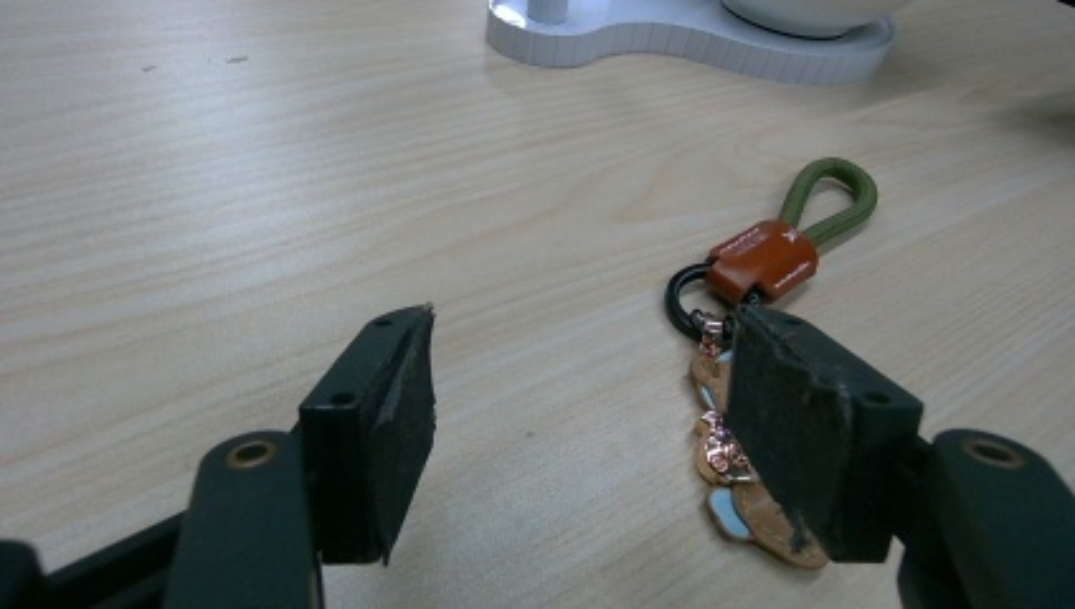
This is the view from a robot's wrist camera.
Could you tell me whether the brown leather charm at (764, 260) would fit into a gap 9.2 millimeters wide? No.
